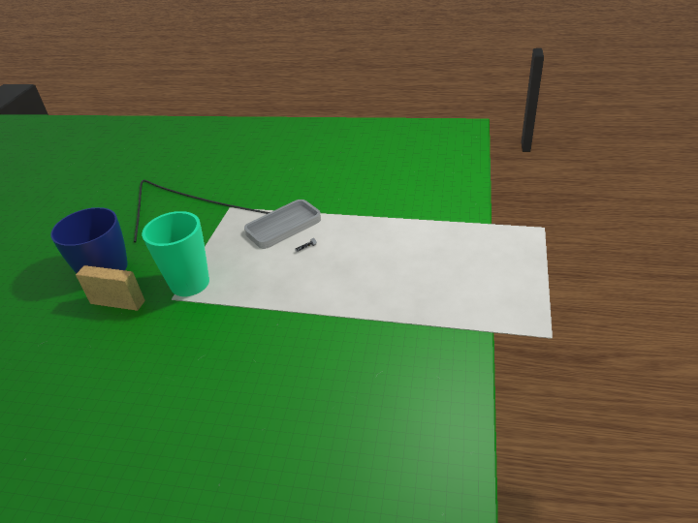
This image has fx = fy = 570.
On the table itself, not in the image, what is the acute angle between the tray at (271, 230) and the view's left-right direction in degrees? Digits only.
38
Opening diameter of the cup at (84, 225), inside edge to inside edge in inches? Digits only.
3.2
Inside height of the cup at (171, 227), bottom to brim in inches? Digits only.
3.6
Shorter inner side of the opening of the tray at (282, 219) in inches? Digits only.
2.0
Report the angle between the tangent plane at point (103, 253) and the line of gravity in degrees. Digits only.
5
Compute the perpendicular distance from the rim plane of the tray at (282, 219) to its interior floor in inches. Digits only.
0.3
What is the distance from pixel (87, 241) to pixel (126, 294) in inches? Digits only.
5.9
